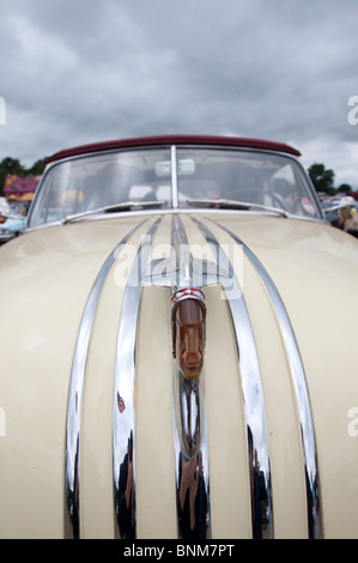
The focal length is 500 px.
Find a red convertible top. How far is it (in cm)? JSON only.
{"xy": [174, 143], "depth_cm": 224.3}
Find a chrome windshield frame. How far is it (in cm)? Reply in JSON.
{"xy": [174, 185], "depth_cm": 213.2}
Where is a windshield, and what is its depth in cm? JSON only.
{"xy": [168, 191], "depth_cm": 213.8}
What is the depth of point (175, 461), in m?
1.03
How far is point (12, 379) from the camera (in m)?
1.10
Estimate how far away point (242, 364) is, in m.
1.10
